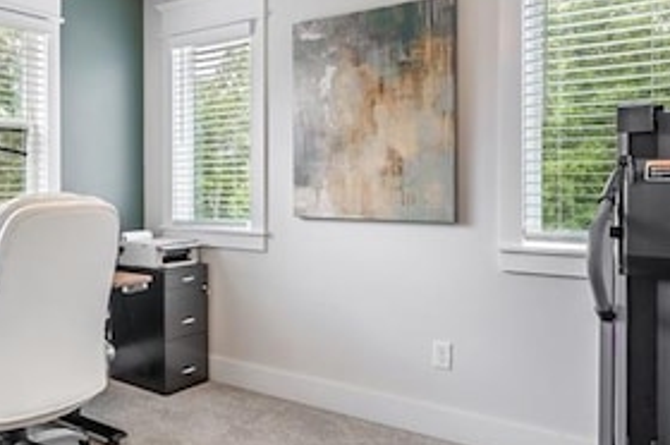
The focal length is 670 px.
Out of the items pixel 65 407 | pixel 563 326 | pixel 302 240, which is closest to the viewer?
pixel 65 407

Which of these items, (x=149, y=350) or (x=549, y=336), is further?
(x=149, y=350)

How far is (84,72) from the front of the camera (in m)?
3.79

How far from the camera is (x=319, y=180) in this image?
3.62 metres

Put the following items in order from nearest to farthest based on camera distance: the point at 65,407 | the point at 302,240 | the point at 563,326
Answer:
the point at 65,407 < the point at 563,326 < the point at 302,240

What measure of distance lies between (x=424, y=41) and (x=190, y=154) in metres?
1.63

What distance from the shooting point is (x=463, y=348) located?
3.35 meters

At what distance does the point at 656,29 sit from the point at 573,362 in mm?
1368

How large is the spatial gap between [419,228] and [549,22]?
106 cm

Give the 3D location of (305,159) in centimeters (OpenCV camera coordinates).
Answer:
(-18, -35, 366)

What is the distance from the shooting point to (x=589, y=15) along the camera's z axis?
120 inches

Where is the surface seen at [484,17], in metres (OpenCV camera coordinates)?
(0.63, -0.93, 3.21)

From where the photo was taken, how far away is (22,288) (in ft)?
6.81

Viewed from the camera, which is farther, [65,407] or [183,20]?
[183,20]

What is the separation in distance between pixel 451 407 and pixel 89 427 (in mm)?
1679

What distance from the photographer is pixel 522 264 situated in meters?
3.19

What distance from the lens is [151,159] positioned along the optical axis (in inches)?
167

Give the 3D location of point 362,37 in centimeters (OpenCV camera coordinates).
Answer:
(11, -94, 346)

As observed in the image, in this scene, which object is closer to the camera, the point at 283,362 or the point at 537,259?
the point at 537,259

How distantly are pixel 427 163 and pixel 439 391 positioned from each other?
1.06 metres

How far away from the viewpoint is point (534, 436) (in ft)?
10.5

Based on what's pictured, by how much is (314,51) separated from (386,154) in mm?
687

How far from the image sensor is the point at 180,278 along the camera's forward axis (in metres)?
3.79
